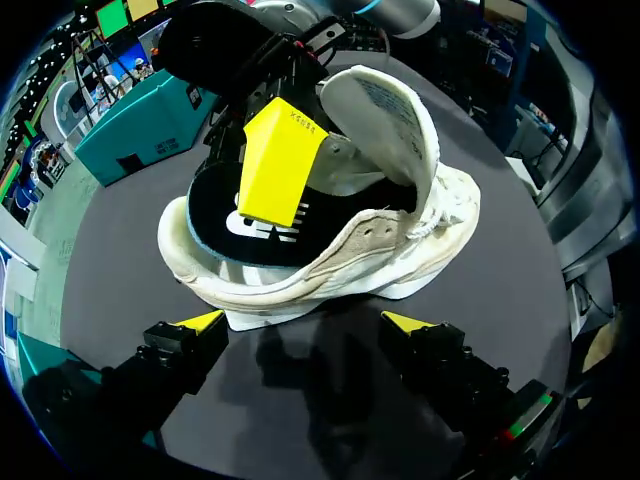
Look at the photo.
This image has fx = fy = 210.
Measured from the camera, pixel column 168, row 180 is 285 mm away.
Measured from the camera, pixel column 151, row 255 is 221 mm away.
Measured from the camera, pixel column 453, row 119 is 318 mm away.
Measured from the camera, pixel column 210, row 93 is 375 mm away.
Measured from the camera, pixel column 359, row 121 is 105 mm away.
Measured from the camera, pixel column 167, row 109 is 235 mm away.
